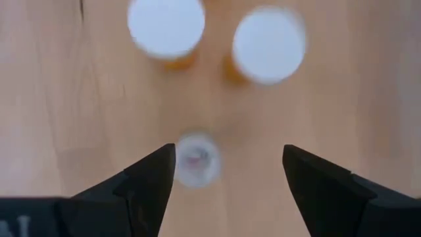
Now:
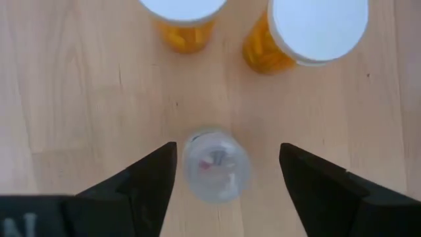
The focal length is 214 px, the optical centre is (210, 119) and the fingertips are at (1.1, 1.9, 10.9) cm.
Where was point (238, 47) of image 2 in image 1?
[219, 64]
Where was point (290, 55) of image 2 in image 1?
[251, 76]
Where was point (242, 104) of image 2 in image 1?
[223, 110]
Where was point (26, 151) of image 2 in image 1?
[51, 150]
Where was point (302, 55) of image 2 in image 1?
[259, 75]
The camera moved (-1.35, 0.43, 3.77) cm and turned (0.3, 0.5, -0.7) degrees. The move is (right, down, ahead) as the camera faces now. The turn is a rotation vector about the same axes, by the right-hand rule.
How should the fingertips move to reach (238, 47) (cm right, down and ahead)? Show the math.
Same point in image 1: (219, 64)
Lens distortion: small
Without the rotation = (219, 64) rotated by (-0.3, -0.5, 0.7) degrees = (218, 65)
Shift in x = 218 - 238 = -20 px
Pixels from centre = 218 - 210 = 8 px
Depth = (focal length * move right - pixels from centre * move ahead) / shift = (214 * (-1.35) - 8 * 3.77) / (-20) = (-288.9 - 30.16) / (-20) = -319.06 / (-20) = 16.0 cm
Right of the camera = (x - centre x) * depth / focal length = (238 - 210) * 16.0 / 214 = 2.1 cm
Down from the camera = (y - centre y) * depth / focal length = (47 - 119) * 16.0 / 214 = -5.4 cm
Offset = (right, down, depth) - fingertips = (2.1, -5.4, 16.0) - (1.1, 1.9, 10.9) = (1.0, -7.3, 5.1) cm
Between the fingers? no
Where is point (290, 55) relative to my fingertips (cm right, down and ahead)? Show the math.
Same point in image 1: (251, 76)
Lens distortion: small
Without the rotation = (251, 76) rotated by (-0.3, -0.5, 0.7) degrees = (250, 78)
Shift in x = 250 - 290 = -40 px
Pixels from centre = 250 - 210 = 40 px
Depth = (focal length * move right - pixels from centre * move ahead) / shift = (214 * (-1.35) - 40 * 3.77) / (-40) = (-288.9 - 150.8) / (-40) = -439.7 / (-40) = 11.0 cm
Right of the camera = (x - centre x) * depth / focal length = (290 - 210) * 11.0 / 214 = 4.1 cm
Down from the camera = (y - centre y) * depth / focal length = (55 - 119) * 11.0 / 214 = -3.3 cm
Offset = (right, down, depth) - fingertips = (4.1, -3.3, 11.0) - (1.1, 1.9, 10.9) = (3.0, -5.2, 0.1) cm
Between the fingers? no
